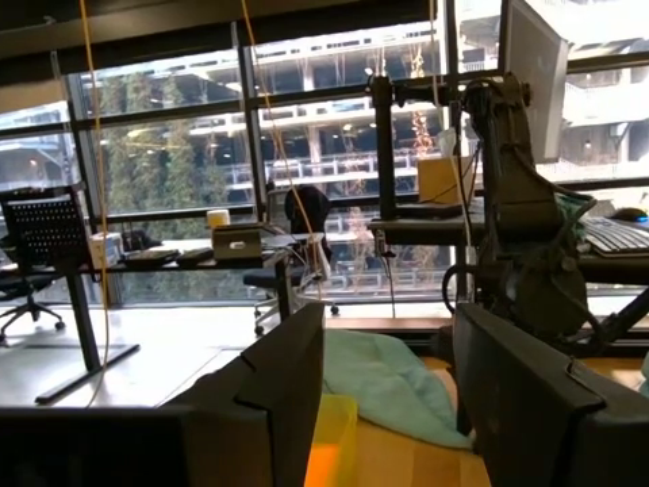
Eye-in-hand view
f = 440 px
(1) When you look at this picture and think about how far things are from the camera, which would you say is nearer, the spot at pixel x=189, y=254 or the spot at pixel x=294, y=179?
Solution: The spot at pixel x=189, y=254.
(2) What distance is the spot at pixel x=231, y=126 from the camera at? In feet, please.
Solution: 11.5 ft.
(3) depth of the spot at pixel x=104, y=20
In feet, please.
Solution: 11.7 ft.
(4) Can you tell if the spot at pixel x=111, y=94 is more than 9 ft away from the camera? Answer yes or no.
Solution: Yes.
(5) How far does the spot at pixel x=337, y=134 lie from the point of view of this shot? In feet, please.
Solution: 10.9 ft.
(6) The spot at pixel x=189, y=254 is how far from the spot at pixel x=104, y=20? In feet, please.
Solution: 8.3 ft.
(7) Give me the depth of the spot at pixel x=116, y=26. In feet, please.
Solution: 11.7 ft.
